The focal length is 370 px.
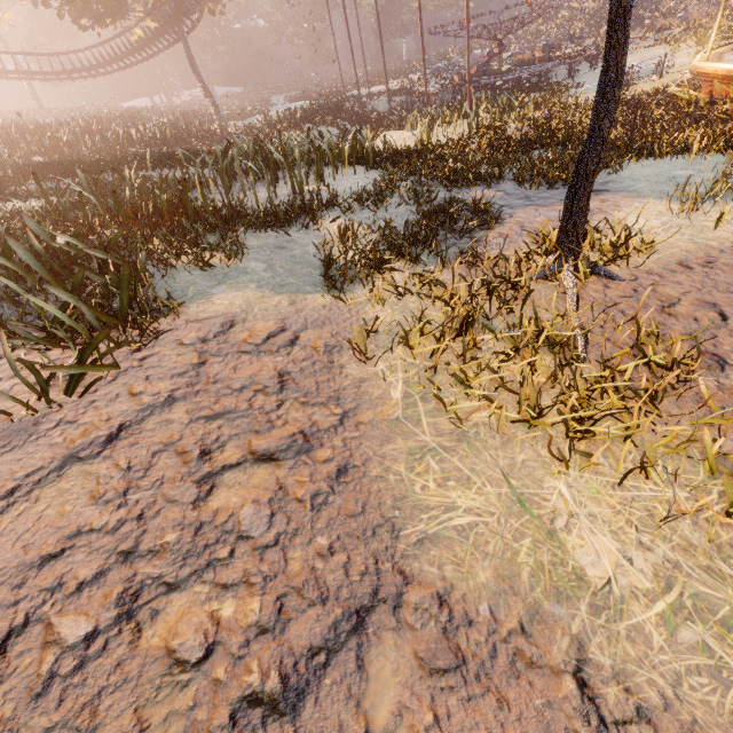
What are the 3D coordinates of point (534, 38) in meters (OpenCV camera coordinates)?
(22.66, -44.32, 49.50)

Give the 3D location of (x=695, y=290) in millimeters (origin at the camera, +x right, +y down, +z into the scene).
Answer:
(3436, -795, 3824)

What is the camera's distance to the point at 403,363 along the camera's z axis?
11.2 feet

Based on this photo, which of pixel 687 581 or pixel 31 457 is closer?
pixel 687 581

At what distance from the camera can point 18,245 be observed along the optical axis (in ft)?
12.7

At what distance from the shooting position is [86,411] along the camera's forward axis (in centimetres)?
282

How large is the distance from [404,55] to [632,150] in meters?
95.2

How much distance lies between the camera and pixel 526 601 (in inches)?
71.1

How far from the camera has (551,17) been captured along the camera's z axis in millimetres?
47938

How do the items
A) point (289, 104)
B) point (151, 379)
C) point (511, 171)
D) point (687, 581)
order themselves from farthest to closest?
point (289, 104), point (511, 171), point (151, 379), point (687, 581)

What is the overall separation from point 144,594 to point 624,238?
18.7 feet

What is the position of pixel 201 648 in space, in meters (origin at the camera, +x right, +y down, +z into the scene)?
(-0.72, 1.23, 1.60)

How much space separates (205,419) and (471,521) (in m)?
2.00

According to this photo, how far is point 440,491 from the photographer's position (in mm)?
2318

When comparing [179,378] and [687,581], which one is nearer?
[687,581]

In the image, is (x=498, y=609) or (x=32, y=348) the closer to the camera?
(x=498, y=609)

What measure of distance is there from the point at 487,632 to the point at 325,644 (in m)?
0.74

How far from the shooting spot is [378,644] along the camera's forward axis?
1.64 m

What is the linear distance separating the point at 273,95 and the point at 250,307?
94284 millimetres

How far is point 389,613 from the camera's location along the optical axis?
5.74 ft

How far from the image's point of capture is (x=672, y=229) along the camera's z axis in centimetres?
480

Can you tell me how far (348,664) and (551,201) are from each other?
6987mm

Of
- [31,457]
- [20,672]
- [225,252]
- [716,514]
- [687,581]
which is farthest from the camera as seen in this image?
[225,252]
